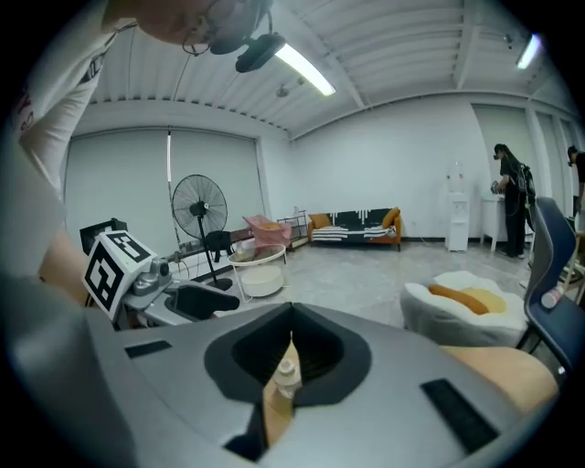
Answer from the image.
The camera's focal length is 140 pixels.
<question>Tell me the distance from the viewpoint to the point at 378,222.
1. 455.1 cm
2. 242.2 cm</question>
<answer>2.</answer>
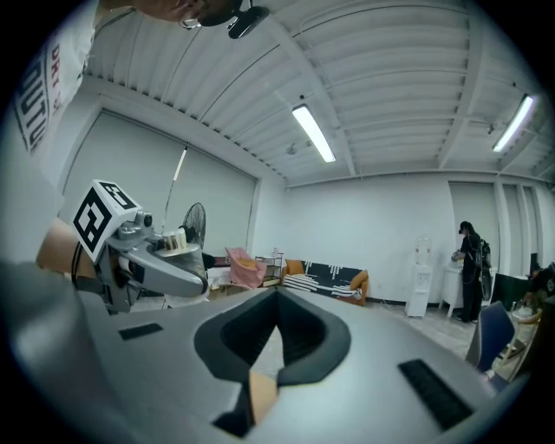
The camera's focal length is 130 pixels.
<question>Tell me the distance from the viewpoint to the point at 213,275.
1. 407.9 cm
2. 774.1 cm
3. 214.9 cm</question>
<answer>3.</answer>
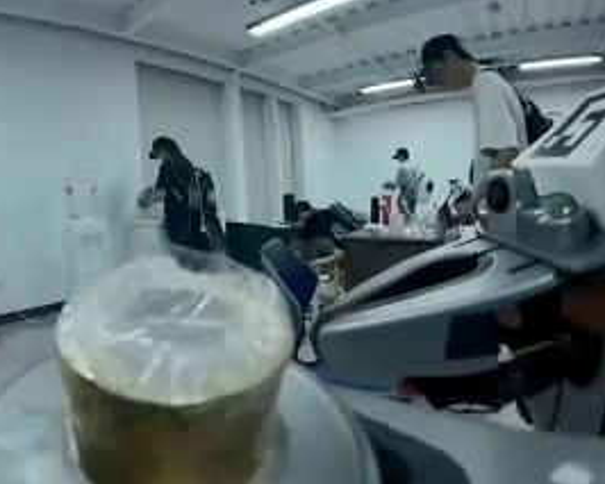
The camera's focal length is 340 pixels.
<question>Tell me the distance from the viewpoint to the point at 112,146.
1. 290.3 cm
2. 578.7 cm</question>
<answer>1.</answer>
